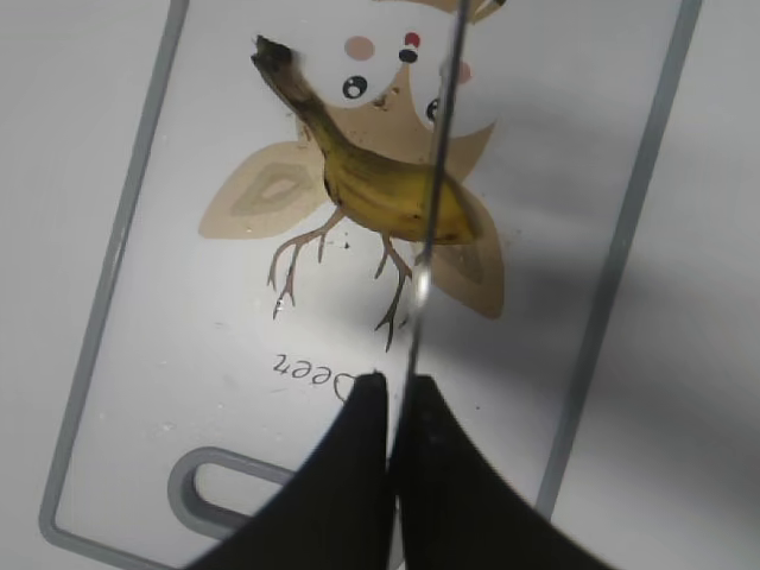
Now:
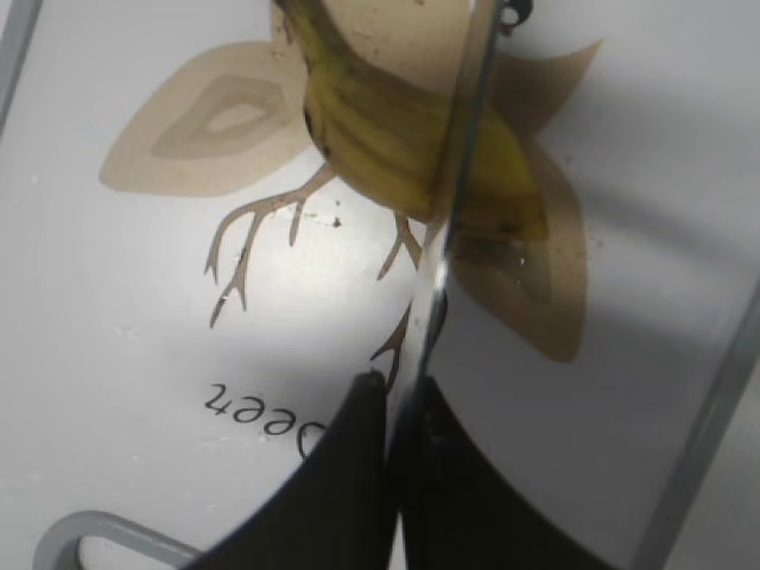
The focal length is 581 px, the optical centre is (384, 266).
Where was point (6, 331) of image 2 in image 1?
[144, 334]
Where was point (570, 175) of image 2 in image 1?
[486, 203]
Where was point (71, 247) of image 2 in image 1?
[183, 276]
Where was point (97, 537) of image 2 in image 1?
[210, 463]
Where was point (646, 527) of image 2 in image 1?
[560, 421]
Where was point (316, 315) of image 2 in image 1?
[338, 304]
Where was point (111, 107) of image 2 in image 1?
[202, 188]
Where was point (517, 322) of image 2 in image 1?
[464, 297]
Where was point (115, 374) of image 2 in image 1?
[215, 354]
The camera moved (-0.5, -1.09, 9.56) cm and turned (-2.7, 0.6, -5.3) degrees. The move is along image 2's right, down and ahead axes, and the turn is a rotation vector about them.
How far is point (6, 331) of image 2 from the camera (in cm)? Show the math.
Match in image 1: (144, 334)
Lens distortion: small
Corrected for the turn = (144, 334) rotated by (2.7, -0.6, 5.3) degrees = (134, 284)
Parallax in x = 134 - 6 = 128 px
Pixels from centre = 134 - 384 = -250 px
Depth = (focal length * move right - pixels from centre * move ahead) / parallax = (581 * (-0.5) - (-250) * 9.56) / 128 = (-290.5 - (-2390)) / 128 = 2099.5 / 128 = 16.4 cm
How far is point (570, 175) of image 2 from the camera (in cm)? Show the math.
Match in image 1: (486, 203)
Lens distortion: small
Corrected for the turn = (486, 203) rotated by (2.7, -0.6, 5.3) degrees = (487, 185)
Parallax in x = 487 - 570 = -83 px
Pixels from centre = 487 - 384 = 103 px
Depth = (focal length * move right - pixels from centre * move ahead) / parallax = (581 * (-0.5) - 103 * 9.56) / (-83) = (-290.5 - 984.68) / (-83) = -1275.18 / (-83) = 15.4 cm
